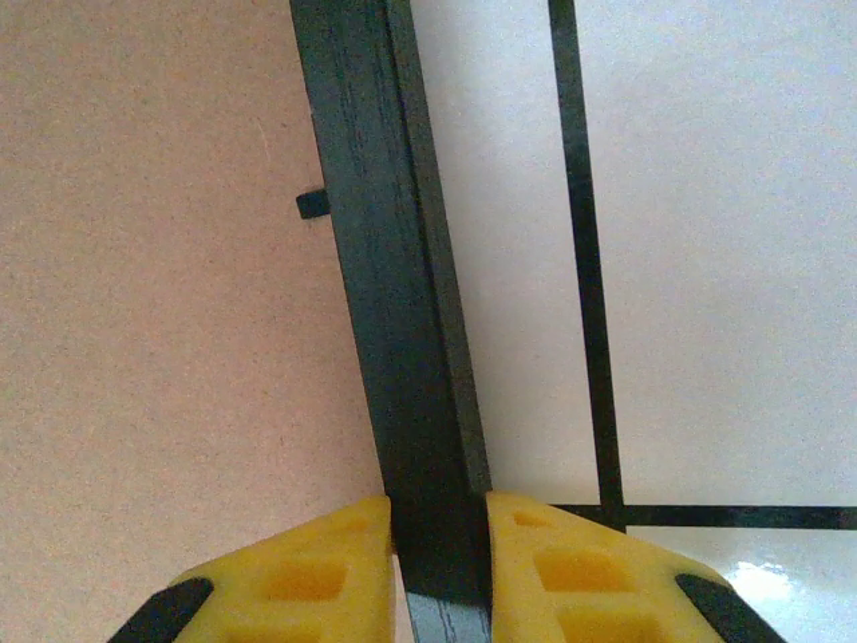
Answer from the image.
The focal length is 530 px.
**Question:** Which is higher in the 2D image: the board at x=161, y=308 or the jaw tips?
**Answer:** The board at x=161, y=308.

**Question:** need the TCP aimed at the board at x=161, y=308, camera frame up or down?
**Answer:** up

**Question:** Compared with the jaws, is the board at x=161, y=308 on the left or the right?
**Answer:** left

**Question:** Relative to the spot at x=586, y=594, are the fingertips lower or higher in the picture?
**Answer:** Higher.

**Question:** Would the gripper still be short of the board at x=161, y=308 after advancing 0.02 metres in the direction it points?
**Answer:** Yes.

